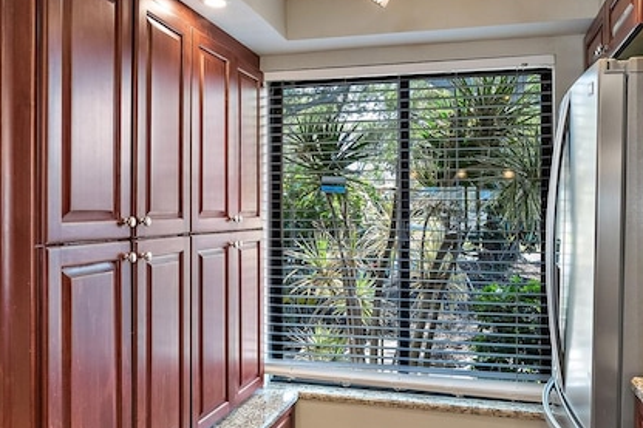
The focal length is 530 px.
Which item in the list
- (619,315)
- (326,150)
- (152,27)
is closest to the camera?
(619,315)

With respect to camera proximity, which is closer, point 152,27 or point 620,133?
point 620,133

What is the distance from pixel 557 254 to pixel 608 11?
3.16 ft

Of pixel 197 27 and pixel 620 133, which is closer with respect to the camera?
pixel 620 133

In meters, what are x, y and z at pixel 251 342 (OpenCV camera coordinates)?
(-0.35, 0.65, 2.64)

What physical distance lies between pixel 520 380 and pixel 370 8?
6.34 ft

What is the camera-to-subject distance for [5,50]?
1437 mm

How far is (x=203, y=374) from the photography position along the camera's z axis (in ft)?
7.15

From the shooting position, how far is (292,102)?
2.89 meters

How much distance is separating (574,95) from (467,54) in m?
0.89

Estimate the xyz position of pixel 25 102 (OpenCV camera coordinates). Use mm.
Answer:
(-765, -287, 1421)

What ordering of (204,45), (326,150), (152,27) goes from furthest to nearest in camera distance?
(326,150) > (204,45) > (152,27)

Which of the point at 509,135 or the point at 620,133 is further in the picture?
the point at 509,135

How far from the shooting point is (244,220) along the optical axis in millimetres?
2602

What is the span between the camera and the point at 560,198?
1909 mm

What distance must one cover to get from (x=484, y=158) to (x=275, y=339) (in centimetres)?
148

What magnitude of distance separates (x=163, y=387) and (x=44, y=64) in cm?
113

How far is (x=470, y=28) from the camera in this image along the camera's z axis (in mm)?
2382

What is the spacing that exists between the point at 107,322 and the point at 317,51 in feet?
5.81

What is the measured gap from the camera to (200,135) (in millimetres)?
2207

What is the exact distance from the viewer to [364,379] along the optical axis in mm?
2700

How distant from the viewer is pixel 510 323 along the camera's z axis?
8.26 ft

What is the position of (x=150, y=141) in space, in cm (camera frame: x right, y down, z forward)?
(-59, -25, 186)
